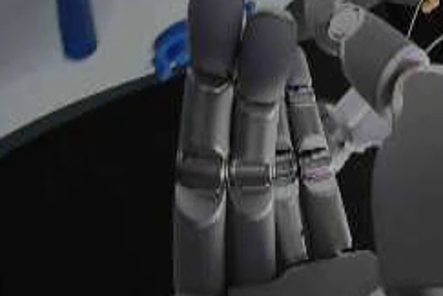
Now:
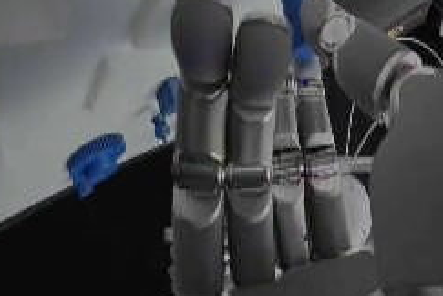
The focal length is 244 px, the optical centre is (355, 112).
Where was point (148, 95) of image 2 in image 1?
out of view
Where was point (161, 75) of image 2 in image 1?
out of view
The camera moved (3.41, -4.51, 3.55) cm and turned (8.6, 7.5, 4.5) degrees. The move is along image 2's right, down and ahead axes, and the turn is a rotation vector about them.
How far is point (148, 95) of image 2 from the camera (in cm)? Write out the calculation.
Match in image 1: out of view, so can't triangulate
Estimated depth ~ 14.7 cm
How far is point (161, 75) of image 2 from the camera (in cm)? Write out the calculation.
Match in image 1: out of view, so can't triangulate
Estimated depth ~ 13.8 cm
